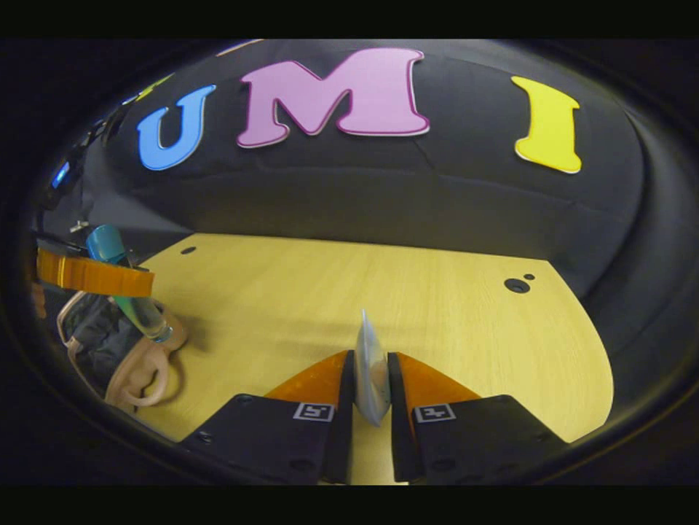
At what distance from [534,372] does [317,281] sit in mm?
398

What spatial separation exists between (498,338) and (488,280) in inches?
6.59

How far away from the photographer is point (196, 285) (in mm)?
398

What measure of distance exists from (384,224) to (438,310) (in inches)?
10.21

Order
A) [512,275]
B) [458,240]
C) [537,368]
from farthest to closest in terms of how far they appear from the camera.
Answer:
[458,240] → [512,275] → [537,368]

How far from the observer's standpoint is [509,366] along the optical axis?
19.5 centimetres

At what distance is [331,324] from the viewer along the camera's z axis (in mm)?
301

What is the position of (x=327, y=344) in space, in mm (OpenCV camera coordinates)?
(-31, 119, 267)

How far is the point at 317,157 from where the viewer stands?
0.395 metres

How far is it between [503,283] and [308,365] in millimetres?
395

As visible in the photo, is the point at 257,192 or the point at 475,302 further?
the point at 257,192

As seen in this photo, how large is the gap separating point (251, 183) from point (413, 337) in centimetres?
50.8

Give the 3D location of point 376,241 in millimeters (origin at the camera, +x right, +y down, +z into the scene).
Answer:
(63, -57, 529)

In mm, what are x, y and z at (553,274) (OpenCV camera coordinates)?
(527, 19, 374)

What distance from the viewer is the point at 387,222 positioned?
48.0cm

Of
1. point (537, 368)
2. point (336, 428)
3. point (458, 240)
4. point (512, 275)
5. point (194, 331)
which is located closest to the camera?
point (336, 428)

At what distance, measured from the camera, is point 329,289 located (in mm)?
374

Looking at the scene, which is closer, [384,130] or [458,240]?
[384,130]

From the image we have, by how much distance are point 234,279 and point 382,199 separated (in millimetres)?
361

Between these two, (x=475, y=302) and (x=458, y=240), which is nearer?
(x=475, y=302)

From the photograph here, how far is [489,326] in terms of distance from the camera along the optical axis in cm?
26.7

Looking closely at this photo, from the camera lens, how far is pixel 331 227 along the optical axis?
1.724 feet

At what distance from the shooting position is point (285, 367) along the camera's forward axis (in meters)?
0.233
